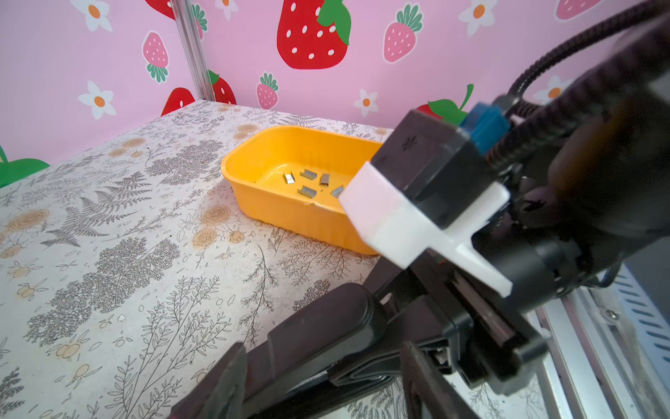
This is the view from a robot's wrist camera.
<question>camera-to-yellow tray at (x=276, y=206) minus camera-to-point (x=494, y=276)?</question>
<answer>About 16.4 centimeters.</answer>
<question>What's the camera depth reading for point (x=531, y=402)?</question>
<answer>Estimated at 18.3 centimeters.</answer>
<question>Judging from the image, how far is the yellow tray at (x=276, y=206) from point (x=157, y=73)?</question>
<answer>57.0 centimeters or so.</answer>
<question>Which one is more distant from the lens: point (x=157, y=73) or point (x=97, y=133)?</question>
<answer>Point (x=157, y=73) sits farther back.</answer>
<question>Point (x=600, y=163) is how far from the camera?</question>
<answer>Roughly 10.0 centimeters.</answer>
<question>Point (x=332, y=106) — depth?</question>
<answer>62.8 centimeters.</answer>
